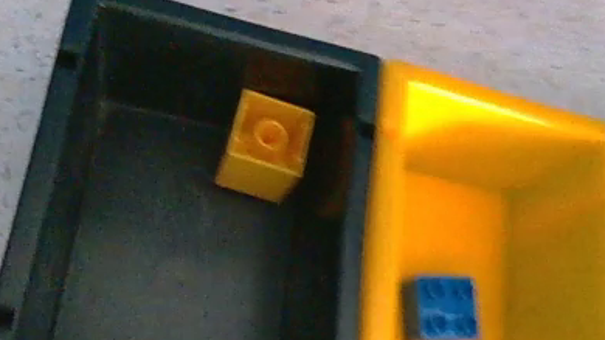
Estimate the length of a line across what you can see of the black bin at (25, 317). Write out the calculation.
Actual size ≈ 11.8 cm
Edge pixels: (13, 225), (359, 316)
Size in pixels = √((359 - 13)² + (316 - 225)²) = 358 px
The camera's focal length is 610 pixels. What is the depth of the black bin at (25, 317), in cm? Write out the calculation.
Distance from the camera = focal length · actual size / size in pixels = 610 · 11.8 / 358 = 20.1 cm
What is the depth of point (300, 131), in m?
0.27
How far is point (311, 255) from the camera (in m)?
0.26
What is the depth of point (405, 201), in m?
0.32
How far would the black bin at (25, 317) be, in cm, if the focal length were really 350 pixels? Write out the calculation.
Distance from the camera = focal length · actual size / size in pixels = 350 · 11.8 / 358 = 11.5 cm
